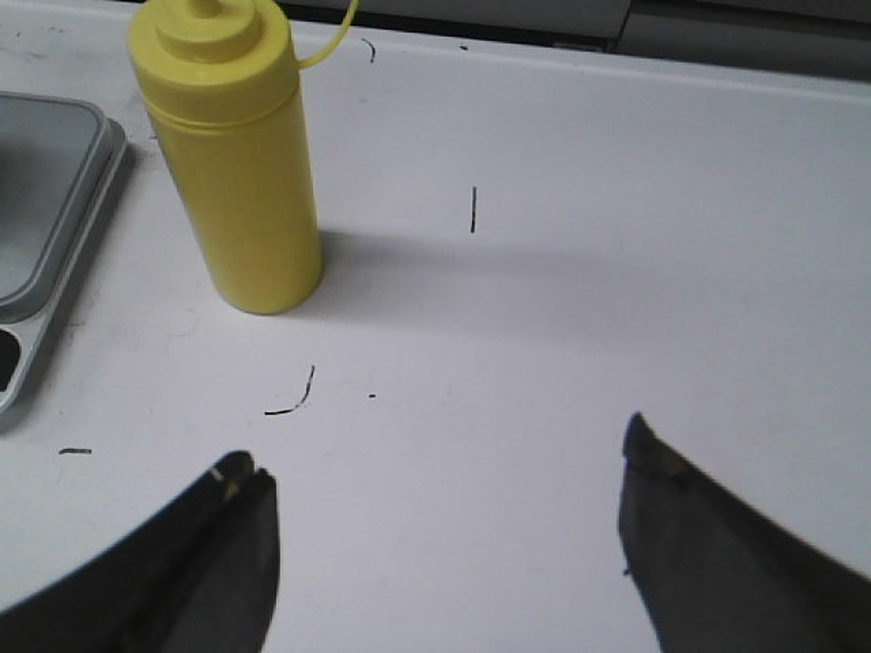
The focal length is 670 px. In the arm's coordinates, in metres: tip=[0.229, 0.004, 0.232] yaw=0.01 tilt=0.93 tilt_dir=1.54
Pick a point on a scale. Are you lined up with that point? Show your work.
Scale: at (64, 162)
Spot straight below the gripper: (423, 650)
Error right in the picture ≈ -0.201 m
Error up in the picture ≈ 0.242 m
Picture right, in the arm's axes = (cos(yaw), sin(yaw)) = (cos(0.01), sin(0.01)) = (1.000, 0.010)
Picture up, in the arm's axes = (-sin(yaw), cos(yaw)) = (-0.010, 1.000)
Move = error right × picture right + error up × picture up = -0.201 × (1.000, 0.010) + 0.242 × (-0.010, 1.000) = (-0.203, 0.240) m
New position = tip + move = (0.229, 0.004) + (-0.203, 0.240) = (0.026, 0.244) m
Distance to move = √((-0.203)² + 0.240²) = 0.314 m
Lined up (within 0.02 m)? 0.314 ≥ 0.02, so no
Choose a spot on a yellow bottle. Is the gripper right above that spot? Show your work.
Yellow bottle: at (215, 67)
Spot straight below the gripper: (423, 650)
Error right in the picture ≈ -0.078 m
Error up in the picture ≈ 0.173 m
Picture right, in the arm's axes = (cos(yaw), sin(yaw)) = (cos(0.01), sin(0.01)) = (1.000, 0.010)
Picture up, in the arm's axes = (-sin(yaw), cos(yaw)) = (-0.010, 1.000)
Move = error right × picture right + error up × picture up = -0.078 × (1.000, 0.010) + 0.173 × (-0.010, 1.000) = (-0.080, 0.172) m
New position = tip + move = (0.229, 0.004) + (-0.080, 0.172) = (0.149, 0.176) m
Distance to move = √((-0.080)² + 0.172²) = 0.190 m
Lined up (within 0.02 m)? 0.190 ≥ 0.02, so no
